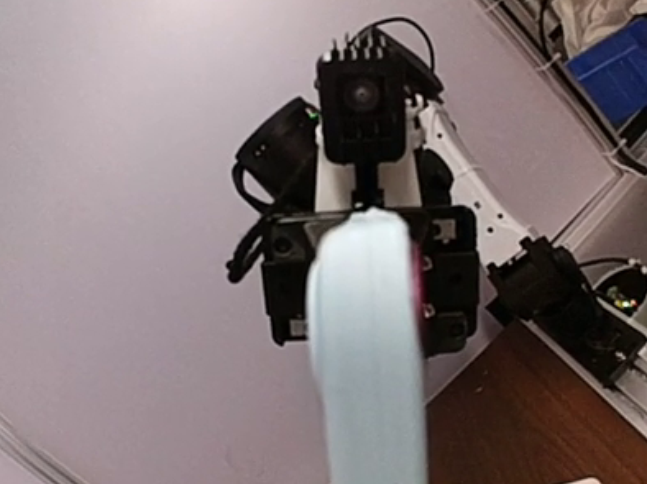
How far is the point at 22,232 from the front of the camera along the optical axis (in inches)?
29.78

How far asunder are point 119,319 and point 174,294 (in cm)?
10.0

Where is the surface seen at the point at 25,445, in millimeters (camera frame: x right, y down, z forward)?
(-526, 344, 827)

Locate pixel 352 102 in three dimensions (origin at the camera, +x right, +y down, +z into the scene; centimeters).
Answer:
(1.1, -5.7, 22.0)

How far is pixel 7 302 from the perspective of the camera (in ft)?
2.560

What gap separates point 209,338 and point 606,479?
577mm

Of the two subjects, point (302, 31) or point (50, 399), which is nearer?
point (302, 31)

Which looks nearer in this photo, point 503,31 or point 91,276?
point 503,31

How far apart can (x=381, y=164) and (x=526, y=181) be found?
60.0 centimetres

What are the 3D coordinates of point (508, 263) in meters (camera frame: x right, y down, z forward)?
(0.192, 0.022, 0.553)

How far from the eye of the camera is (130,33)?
0.701 meters

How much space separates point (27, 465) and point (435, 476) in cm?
69.0

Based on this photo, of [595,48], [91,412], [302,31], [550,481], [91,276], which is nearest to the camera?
[550,481]

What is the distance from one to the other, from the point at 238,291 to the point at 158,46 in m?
0.364

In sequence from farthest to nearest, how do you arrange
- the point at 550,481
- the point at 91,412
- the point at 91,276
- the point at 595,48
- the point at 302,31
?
the point at 595,48, the point at 91,412, the point at 91,276, the point at 302,31, the point at 550,481

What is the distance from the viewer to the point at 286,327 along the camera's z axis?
0.267m

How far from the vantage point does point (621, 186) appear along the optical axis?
2.444 ft

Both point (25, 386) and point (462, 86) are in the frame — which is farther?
point (25, 386)

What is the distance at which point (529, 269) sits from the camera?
540mm

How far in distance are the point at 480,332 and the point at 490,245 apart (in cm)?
28.3

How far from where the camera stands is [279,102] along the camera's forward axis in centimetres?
73.4

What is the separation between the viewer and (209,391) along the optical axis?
82.7 cm

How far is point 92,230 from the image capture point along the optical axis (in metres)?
0.762
